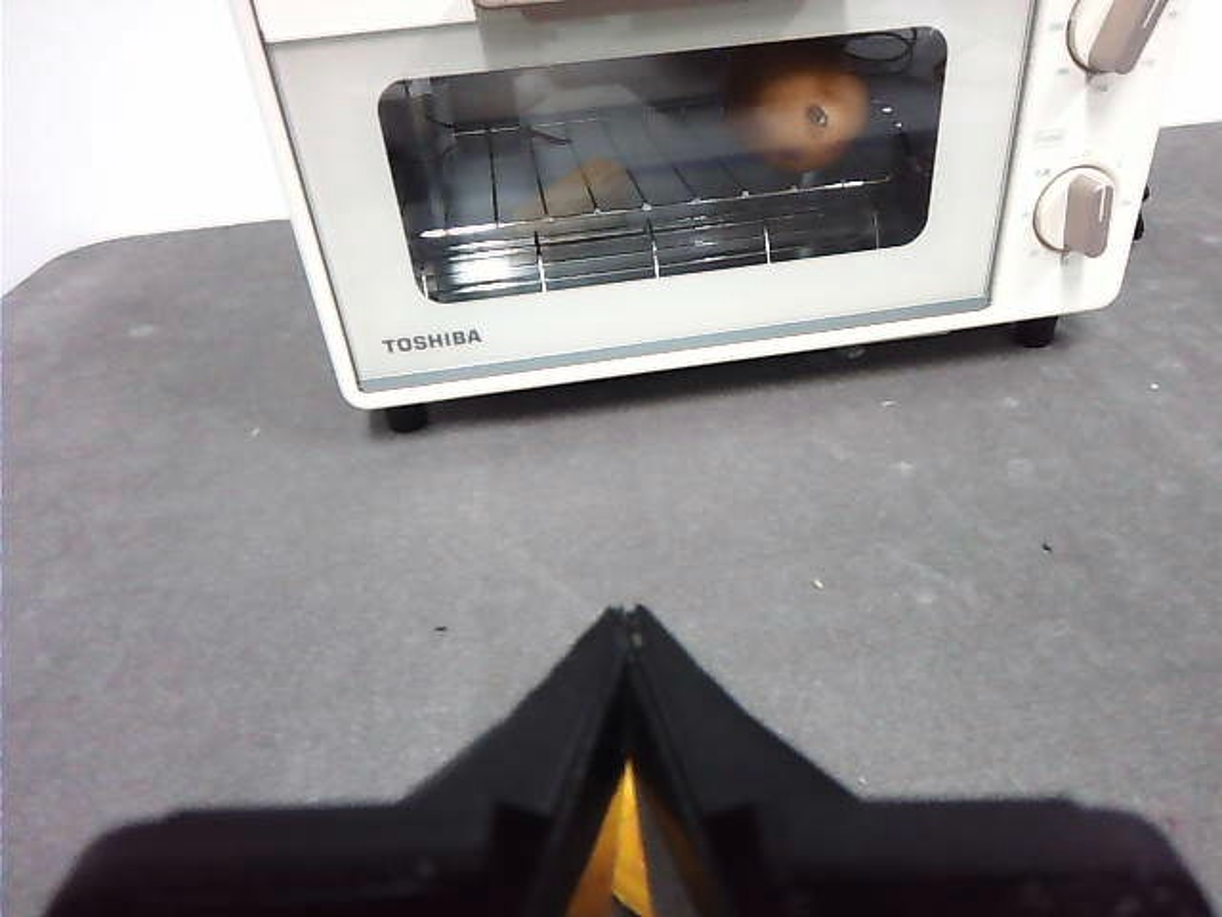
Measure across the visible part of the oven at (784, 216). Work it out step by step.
Actual size ≈ 35.9 cm
Edge pixels: (291, 216), (1140, 216)
Apparent size = 1140 − 291 = 849 px
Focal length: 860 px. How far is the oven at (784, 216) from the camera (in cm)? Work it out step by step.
Depth = focal length × actual size ÷ apparent size = 860 × 35.9 ÷ 849 = 36.4 cm
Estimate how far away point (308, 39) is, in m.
0.30
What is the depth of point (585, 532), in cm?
34.7
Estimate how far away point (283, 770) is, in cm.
26.3
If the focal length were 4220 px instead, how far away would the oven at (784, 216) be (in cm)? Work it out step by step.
Depth = focal length × actual size ÷ apparent size = 4220 × 35.9 ÷ 849 = 178.4 cm
